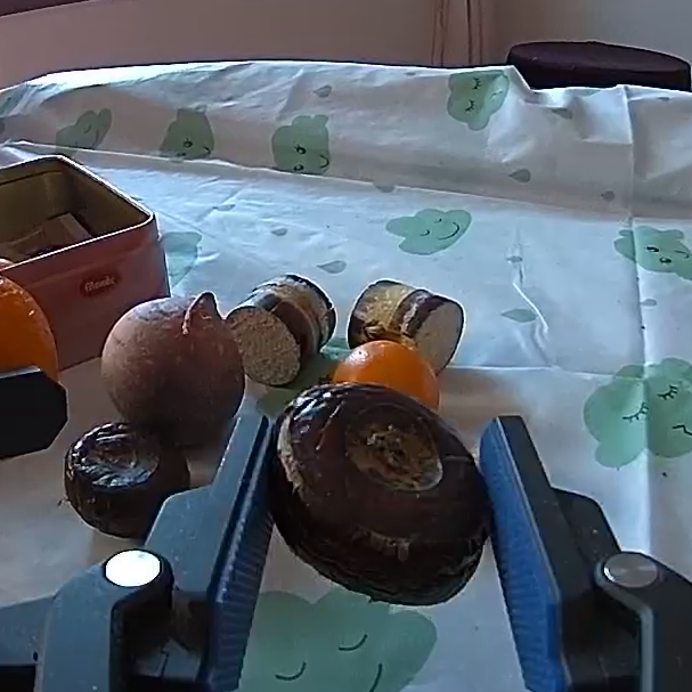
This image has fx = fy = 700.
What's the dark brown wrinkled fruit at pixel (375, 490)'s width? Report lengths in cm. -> About 3.6 cm.
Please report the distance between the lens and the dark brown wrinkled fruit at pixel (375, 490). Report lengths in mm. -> About 103 mm.
